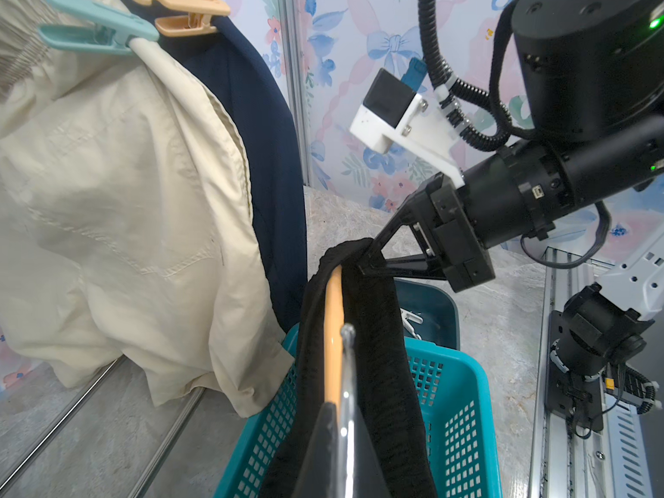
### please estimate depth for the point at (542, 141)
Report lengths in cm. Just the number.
17.2

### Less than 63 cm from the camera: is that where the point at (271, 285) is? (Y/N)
Y

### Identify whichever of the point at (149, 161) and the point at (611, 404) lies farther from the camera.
point at (611, 404)

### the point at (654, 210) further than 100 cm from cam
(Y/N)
N

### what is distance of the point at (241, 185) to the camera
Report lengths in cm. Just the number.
23.1

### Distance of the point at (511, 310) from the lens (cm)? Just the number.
55.1

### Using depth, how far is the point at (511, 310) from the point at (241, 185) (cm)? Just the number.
55.6

